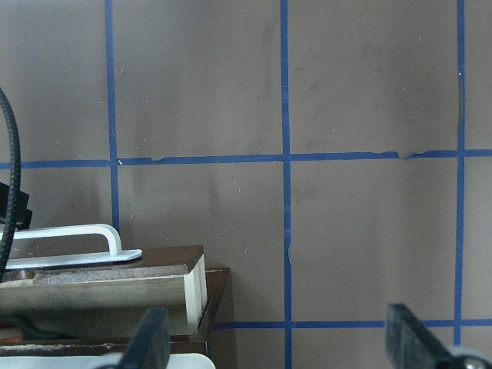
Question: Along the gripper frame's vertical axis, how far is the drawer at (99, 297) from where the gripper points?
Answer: down: 8.6 cm

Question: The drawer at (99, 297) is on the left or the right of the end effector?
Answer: left

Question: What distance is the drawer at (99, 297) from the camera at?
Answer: about 38.6 cm

